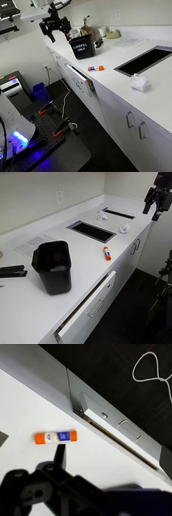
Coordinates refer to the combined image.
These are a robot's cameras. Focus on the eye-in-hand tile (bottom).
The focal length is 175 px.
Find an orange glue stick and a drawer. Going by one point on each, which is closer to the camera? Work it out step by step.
Orange glue stick: pixel (55, 437), depth ~ 43.9 cm
Drawer: pixel (123, 433), depth ~ 57.1 cm
Compare the depths: 43.9 < 57.1
Answer: orange glue stick
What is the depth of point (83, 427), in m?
0.464
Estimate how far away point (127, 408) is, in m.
1.498
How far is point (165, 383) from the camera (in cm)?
142.1
